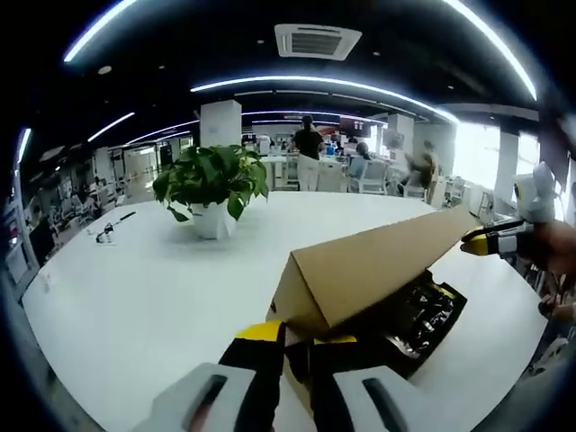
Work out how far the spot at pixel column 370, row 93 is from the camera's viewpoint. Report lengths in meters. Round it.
roughly 3.4 m
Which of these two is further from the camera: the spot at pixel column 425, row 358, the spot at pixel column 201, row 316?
the spot at pixel column 201, row 316
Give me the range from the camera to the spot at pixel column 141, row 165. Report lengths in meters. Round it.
roughly 4.2 m
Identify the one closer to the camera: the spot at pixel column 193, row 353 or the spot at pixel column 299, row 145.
the spot at pixel column 193, row 353
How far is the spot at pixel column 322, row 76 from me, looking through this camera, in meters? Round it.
roughly 2.8 m
